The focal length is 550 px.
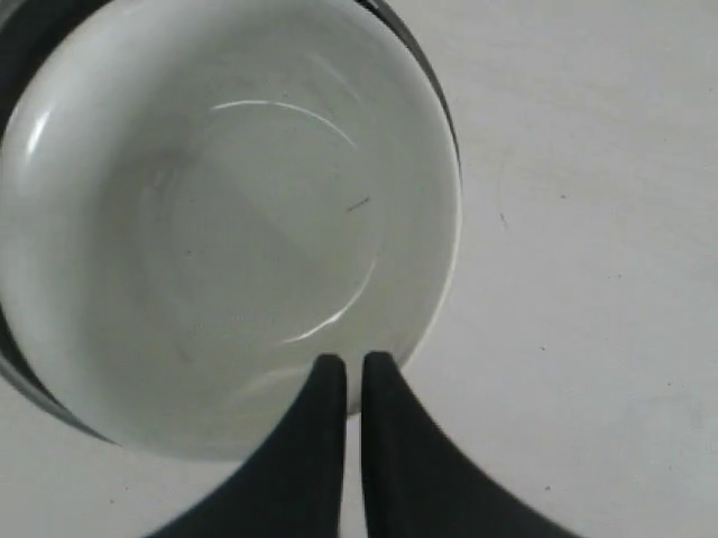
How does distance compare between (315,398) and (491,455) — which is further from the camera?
(491,455)

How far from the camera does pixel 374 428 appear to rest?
87 millimetres

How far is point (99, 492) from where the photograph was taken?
23.2 centimetres

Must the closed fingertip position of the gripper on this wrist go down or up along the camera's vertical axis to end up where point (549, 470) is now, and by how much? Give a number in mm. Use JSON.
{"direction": "down", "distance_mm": 63}

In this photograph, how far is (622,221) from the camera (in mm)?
231

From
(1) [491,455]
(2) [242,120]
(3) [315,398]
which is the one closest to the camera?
(3) [315,398]

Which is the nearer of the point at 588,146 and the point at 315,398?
the point at 315,398

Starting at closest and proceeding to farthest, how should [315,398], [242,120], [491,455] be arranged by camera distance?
[315,398] < [242,120] < [491,455]

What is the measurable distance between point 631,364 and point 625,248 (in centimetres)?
4.9

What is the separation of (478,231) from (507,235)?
12 millimetres

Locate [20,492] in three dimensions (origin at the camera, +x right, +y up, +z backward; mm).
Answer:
(-140, -103, -232)

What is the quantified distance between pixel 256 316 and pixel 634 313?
15.6 cm

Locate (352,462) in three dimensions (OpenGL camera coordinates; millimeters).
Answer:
(-1, -43, -110)

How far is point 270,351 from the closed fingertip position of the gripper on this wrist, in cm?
10.3

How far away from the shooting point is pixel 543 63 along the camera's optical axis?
0.228 metres

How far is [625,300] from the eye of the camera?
233mm

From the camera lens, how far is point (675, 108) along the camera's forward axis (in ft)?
0.749

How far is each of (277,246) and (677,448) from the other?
0.188 m

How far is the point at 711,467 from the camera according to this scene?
9.31 inches

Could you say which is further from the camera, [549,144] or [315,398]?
[549,144]

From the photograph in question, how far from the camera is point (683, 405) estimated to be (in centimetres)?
23.5

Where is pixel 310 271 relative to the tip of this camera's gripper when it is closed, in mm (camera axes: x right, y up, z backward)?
(-18, 21, -99)

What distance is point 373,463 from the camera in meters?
0.082

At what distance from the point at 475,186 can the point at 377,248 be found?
50 mm

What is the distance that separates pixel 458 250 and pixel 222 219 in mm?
97

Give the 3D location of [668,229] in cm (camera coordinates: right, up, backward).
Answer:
(12.8, 0.7, -23.1)

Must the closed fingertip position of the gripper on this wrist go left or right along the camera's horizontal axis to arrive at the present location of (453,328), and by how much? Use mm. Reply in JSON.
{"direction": "right", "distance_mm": 41}
